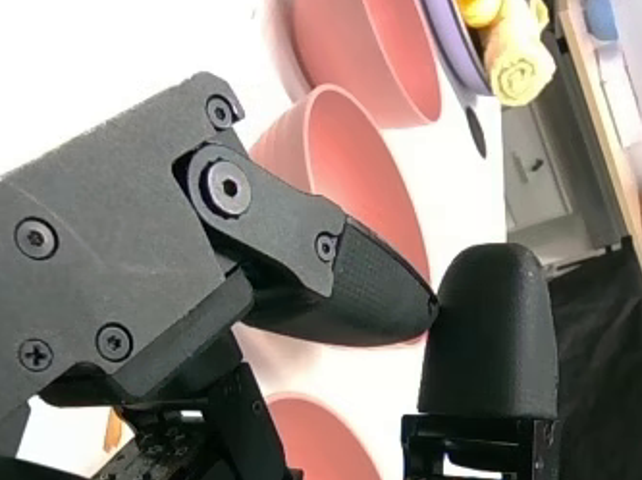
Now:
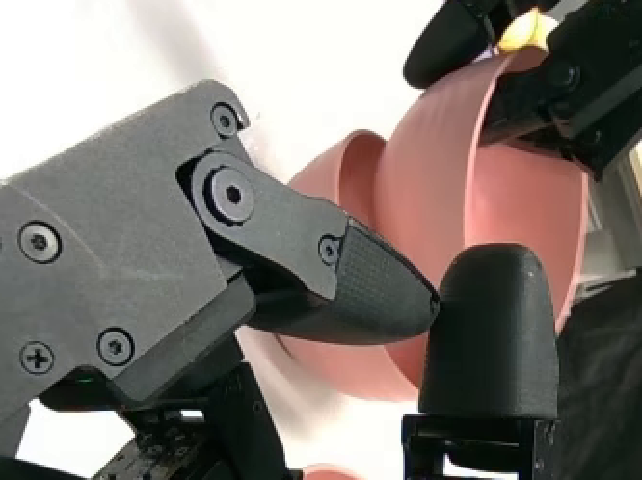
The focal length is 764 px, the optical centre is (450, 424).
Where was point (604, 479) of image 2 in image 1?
[576, 452]
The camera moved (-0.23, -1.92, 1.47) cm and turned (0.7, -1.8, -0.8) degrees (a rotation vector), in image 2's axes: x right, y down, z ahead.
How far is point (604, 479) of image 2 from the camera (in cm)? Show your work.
Match in image 1: (576, 452)
Lens distortion: small
Corrected for the turn = (576, 452) rotated by (-0.7, 1.8, 0.8) degrees = (600, 463)
Parallax in y = 463 − 479 = -16 px
Pixels from centre = 463 − 424 = 39 px
Depth = (focal length × move down − pixels from centre × move ahead) / parallax = (764 × (-1.92) − 39 × 1.47) / (-16) = (-1466.88 − 57.33) / (-16) = -1524.21 / (-16) = 95.3 cm
